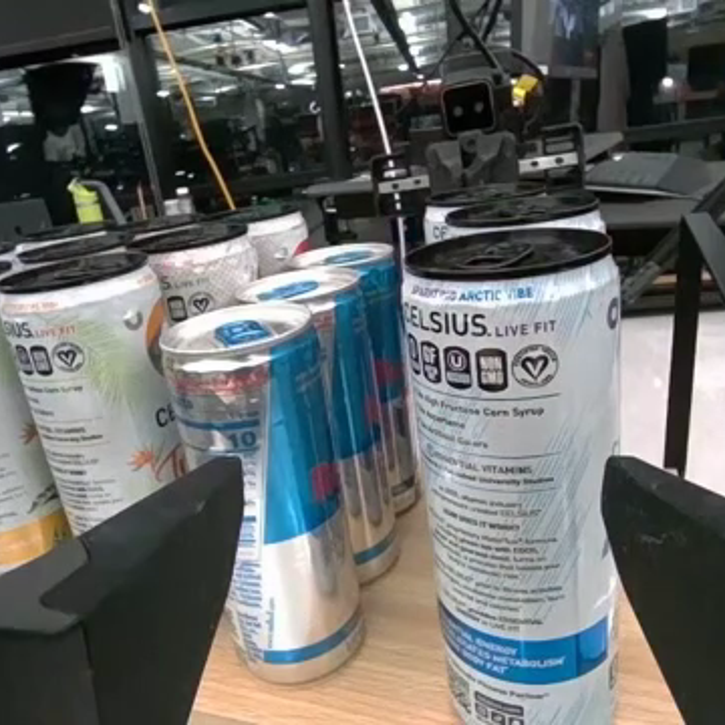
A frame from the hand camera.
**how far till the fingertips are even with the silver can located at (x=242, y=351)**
Roughly 96 mm.

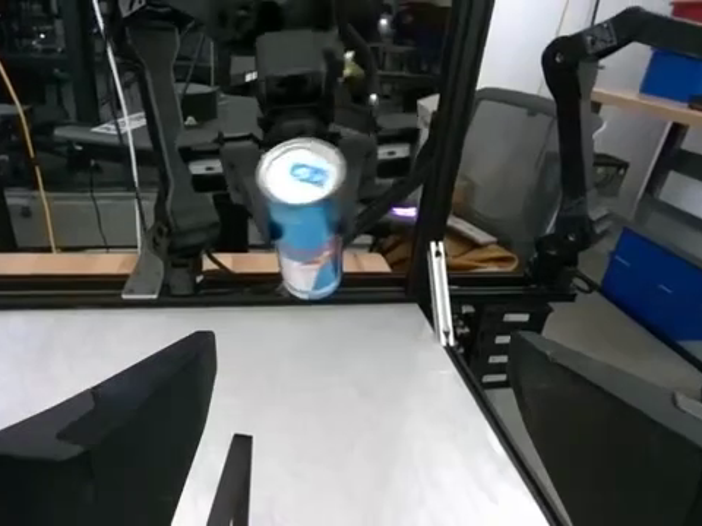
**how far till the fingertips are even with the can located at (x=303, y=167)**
Roughly 215 mm.

